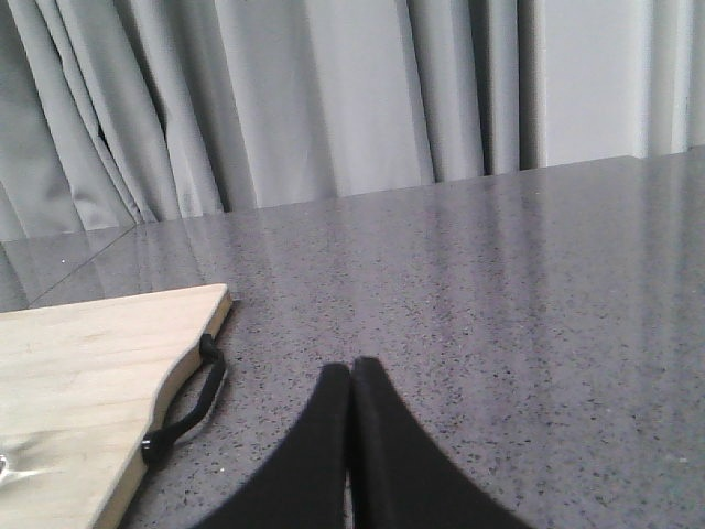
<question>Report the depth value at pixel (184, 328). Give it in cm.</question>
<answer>36.7 cm</answer>
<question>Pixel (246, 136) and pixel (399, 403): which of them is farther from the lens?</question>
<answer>pixel (246, 136)</answer>
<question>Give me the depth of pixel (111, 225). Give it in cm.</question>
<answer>75.9 cm</answer>
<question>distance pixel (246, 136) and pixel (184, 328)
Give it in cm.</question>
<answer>39.8 cm</answer>
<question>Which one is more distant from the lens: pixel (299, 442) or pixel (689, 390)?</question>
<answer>pixel (689, 390)</answer>
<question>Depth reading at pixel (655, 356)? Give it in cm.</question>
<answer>28.9 cm</answer>
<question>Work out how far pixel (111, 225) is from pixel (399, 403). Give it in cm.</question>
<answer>75.5 cm</answer>
